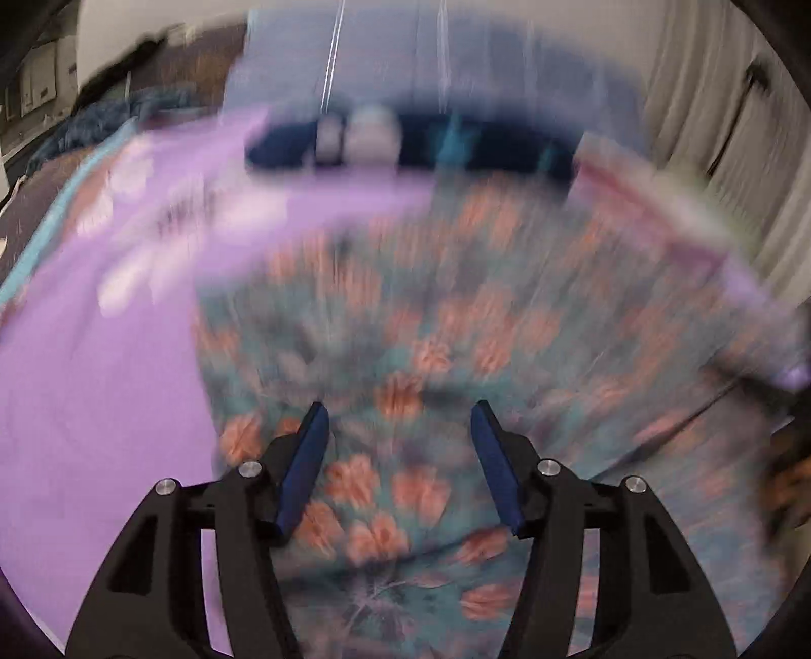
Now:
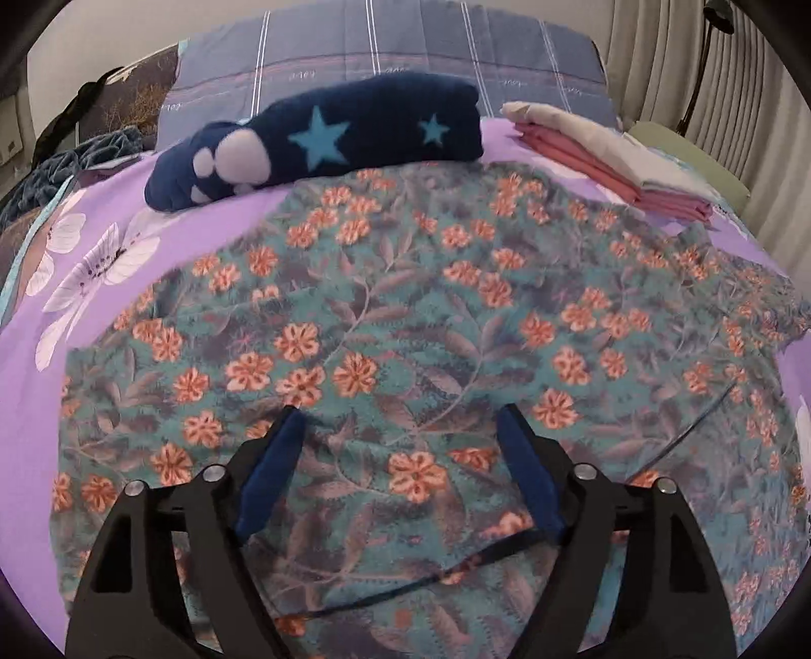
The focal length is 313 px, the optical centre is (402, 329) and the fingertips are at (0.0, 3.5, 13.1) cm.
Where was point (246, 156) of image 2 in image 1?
[380, 133]
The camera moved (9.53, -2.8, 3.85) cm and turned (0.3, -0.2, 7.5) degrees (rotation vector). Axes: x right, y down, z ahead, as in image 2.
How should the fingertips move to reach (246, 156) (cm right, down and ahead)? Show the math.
In image 1: (380, 133)
Lens distortion: too large to triangulate
Estimated depth ≈ 22.4 cm
Right of the camera ≈ -14.0 cm
Down from the camera ≈ -15.6 cm
Offset = (right, down, depth) − fingertips = (-14.0, -15.6, 22.4) − (0.0, 3.5, 13.1) = (-14.0, -19.1, 9.3) cm
Between the fingers? no
